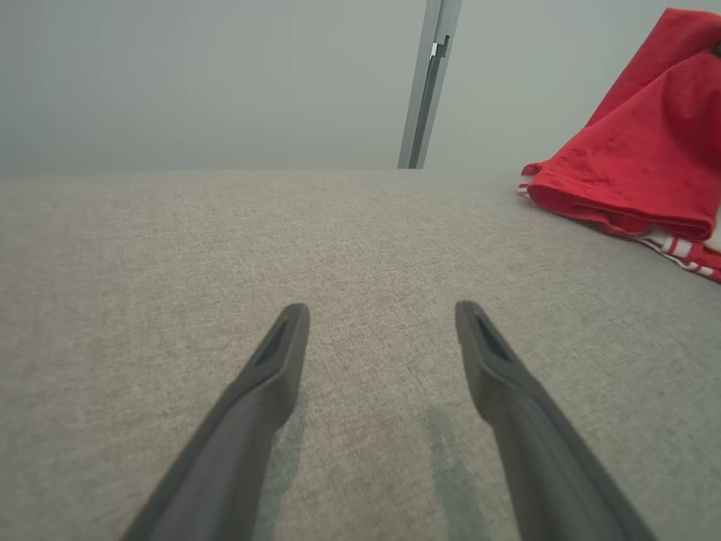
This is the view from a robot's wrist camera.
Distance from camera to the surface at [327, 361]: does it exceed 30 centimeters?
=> No
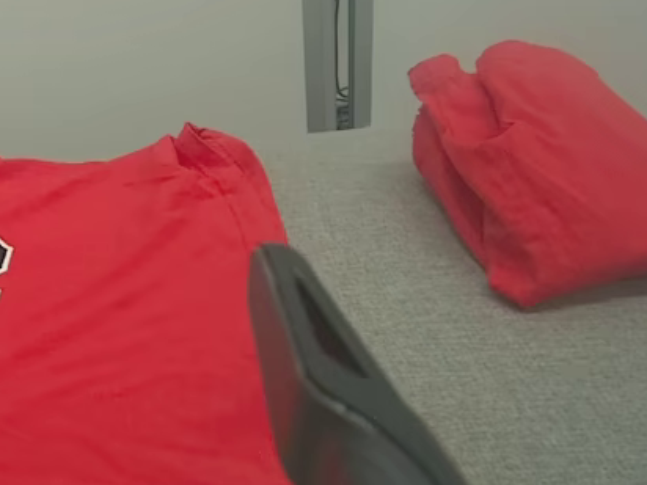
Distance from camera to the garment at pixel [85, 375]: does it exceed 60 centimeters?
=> No
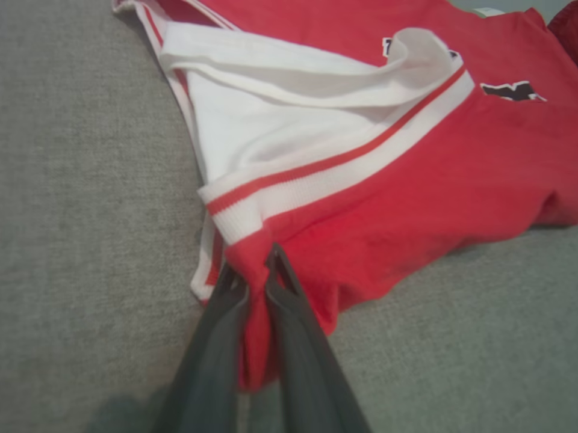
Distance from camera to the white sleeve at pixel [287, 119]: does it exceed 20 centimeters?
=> No
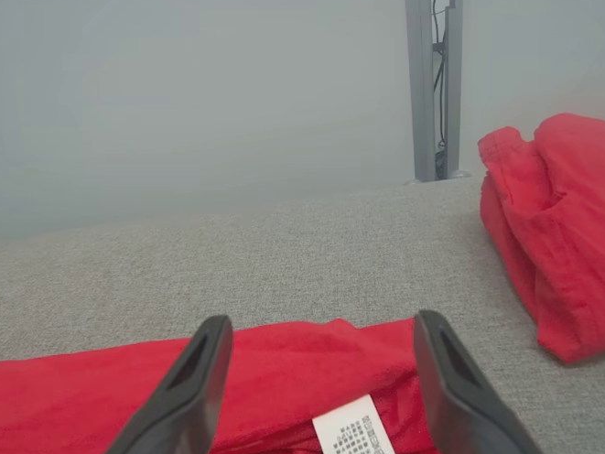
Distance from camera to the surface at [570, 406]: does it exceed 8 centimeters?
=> Yes
